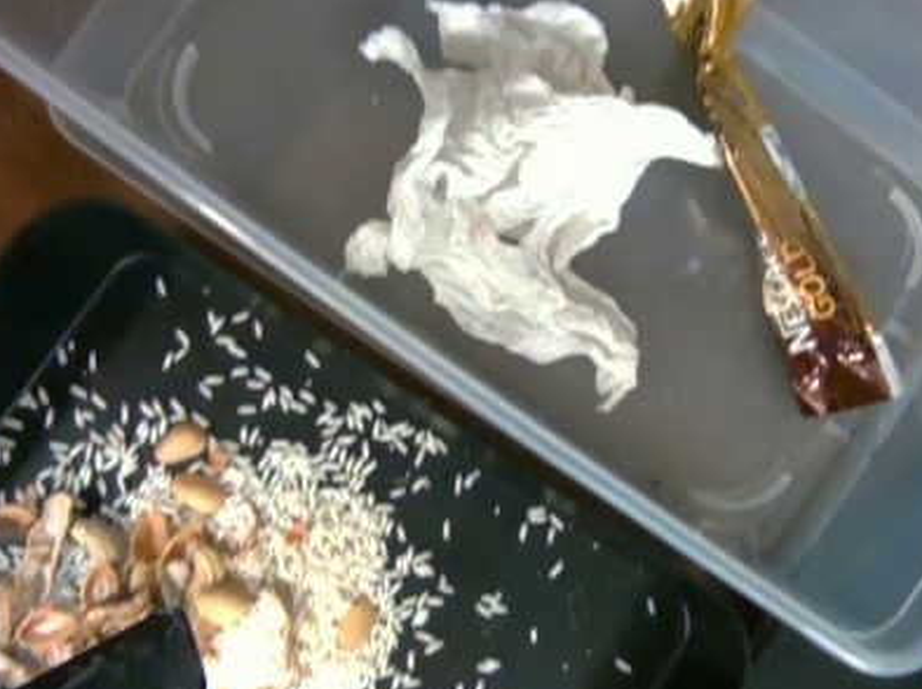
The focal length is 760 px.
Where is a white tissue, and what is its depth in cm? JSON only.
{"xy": [531, 155], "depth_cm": 24.3}
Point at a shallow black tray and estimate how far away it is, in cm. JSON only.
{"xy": [66, 303], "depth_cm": 26.5}
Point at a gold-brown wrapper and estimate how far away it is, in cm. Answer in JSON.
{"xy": [843, 373], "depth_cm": 27.1}
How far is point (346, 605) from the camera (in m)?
0.270
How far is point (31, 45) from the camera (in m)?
0.257
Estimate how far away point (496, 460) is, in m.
0.282
